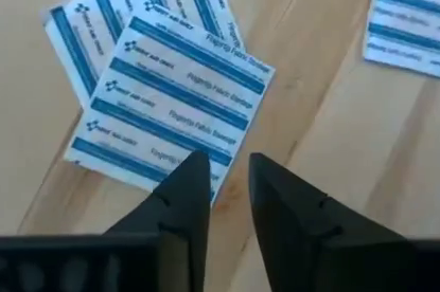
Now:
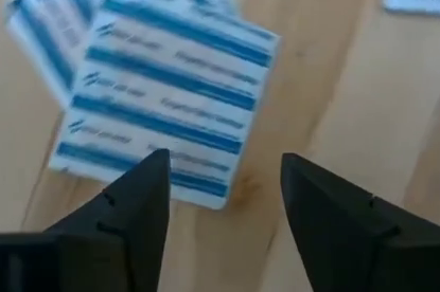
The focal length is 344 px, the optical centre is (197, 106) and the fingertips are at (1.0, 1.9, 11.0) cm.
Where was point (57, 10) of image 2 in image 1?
[90, 22]
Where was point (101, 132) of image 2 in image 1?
[112, 133]
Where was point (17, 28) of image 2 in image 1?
[52, 33]
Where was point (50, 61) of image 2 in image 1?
[77, 66]
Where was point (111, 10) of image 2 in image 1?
[137, 29]
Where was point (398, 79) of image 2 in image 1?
[366, 119]
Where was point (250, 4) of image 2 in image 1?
[253, 41]
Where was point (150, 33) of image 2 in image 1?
[167, 53]
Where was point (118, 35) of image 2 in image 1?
[140, 51]
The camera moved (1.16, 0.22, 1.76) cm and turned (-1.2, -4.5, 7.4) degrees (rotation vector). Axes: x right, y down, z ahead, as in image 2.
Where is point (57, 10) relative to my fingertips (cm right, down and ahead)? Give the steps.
Same point in image 1: (90, 22)
Lens distortion: small
With the camera's turn undone = (90, 22) rotated by (1.2, 4.5, -7.4) degrees = (108, 29)
Shift in x = 108 - 57 = 51 px
Pixels from centre = 108 - 197 = -89 px
Depth = (focal length * move right - pixels from centre * move ahead) / shift = (344 * 1.16 - (-89) * 1.76) / 51 = (399.04 - (-156.64)) / 51 = 555.68 / 51 = 10.9 cm
Right of the camera = (x - centre x) * depth / focal length = (57 - 197) * 10.9 / 344 = -4.4 cm
Down from the camera = (y - centre y) * depth / focal length = (10 - 106) * 10.9 / 344 = -3.0 cm
Offset = (right, down, depth) - fingertips = (-4.4, -3.0, 10.9) - (1.0, 1.9, 11.0) = (-5.4, -4.9, -0.1) cm
Would the fingertips close on that exact spot? no
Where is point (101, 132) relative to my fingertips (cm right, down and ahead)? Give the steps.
Same point in image 1: (112, 133)
Lens distortion: small
With the camera's turn undone = (112, 133) rotated by (1.2, 4.5, -7.4) degrees = (144, 134)
Shift in x = 144 - 101 = 43 px
Pixels from centre = 144 - 197 = -53 px
Depth = (focal length * move right - pixels from centre * move ahead) / shift = (344 * 1.16 - (-53) * 1.76) / 43 = (399.04 - (-93.28)) / 43 = 492.32 / 43 = 11.4 cm
Right of the camera = (x - centre x) * depth / focal length = (101 - 197) * 11.4 / 344 = -3.2 cm
Down from the camera = (y - centre y) * depth / focal length = (132 - 106) * 11.4 / 344 = 0.9 cm
Offset = (right, down, depth) - fingertips = (-3.2, 0.9, 11.4) - (1.0, 1.9, 11.0) = (-4.2, -1.0, 0.4) cm
Would the fingertips close on that exact spot? maybe
